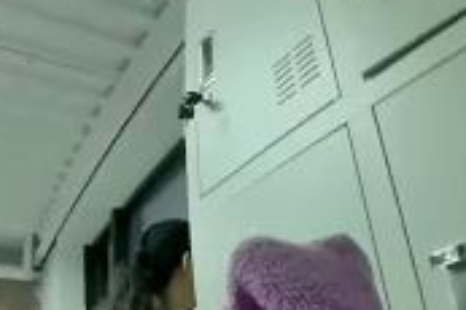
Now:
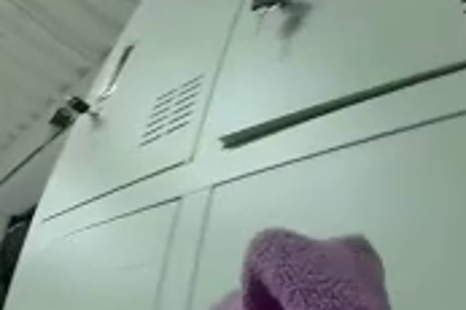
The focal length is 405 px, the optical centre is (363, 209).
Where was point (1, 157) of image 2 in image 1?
[57, 198]
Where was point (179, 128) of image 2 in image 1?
[312, 79]
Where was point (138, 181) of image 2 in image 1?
[293, 130]
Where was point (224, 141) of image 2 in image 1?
[364, 74]
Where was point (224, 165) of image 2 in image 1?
[372, 91]
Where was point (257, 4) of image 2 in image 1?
out of view
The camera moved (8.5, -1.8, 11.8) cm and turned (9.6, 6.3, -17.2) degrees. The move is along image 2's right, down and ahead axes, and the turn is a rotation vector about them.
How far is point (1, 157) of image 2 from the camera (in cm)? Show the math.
Match in image 1: (57, 198)
Lens distortion: too large to triangulate
Depth by eye ≈ 271.5 cm
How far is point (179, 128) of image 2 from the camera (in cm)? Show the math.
Match in image 1: (312, 79)
Lens distortion: too large to triangulate
Depth by eye ≈ 32.2 cm
